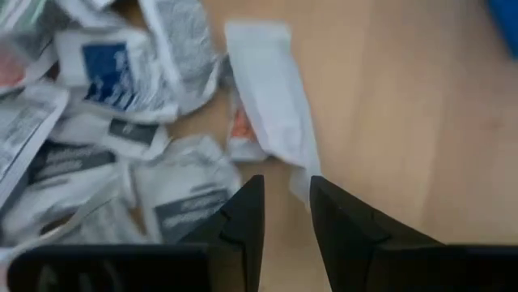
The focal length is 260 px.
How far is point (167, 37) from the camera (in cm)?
12.2
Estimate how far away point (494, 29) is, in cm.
14.9
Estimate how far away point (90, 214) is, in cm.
11.1
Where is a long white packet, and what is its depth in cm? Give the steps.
Position in the image: (271, 105)
Endpoints: (252, 21), (301, 200)
Apparent span = sqrt((301 - 252)^2 + (200 - 21)^2) = 186 px
Real span: about 9.1 cm
Distance = focal length * real span / apparent span = 260 * 9.1 / 186 = 12.7 cm
